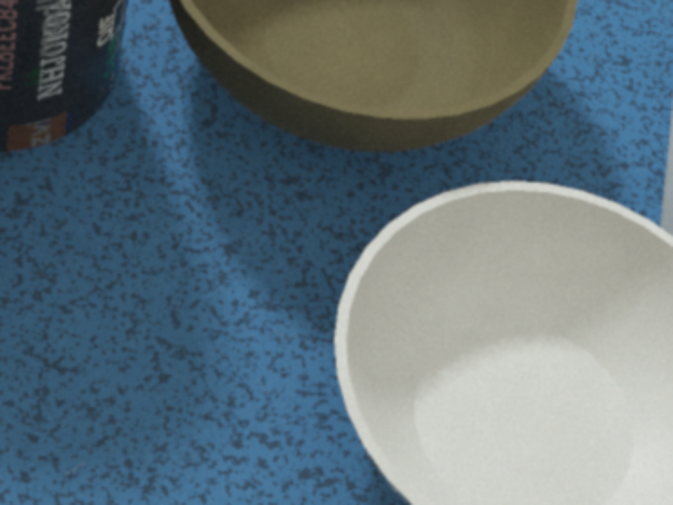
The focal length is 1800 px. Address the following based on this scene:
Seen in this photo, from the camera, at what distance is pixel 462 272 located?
0.526 m

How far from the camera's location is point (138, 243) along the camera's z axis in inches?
20.75

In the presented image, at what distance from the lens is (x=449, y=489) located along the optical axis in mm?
496

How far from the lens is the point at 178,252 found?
528 millimetres

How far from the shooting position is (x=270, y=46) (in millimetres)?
574

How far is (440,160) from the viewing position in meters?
0.567

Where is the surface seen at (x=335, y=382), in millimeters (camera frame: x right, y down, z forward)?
(0, 37, 514)

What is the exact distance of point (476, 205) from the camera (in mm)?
519

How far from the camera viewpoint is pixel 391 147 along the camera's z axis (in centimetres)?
52.6

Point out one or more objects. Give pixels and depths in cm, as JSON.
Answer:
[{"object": "bowl", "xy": [552, 379], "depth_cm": 52.4}]
